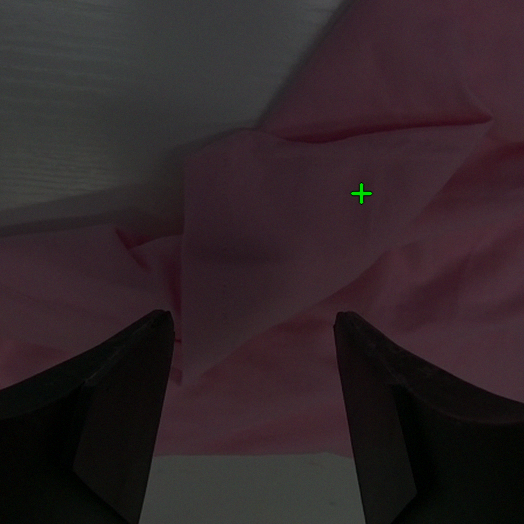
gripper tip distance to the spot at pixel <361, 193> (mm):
63
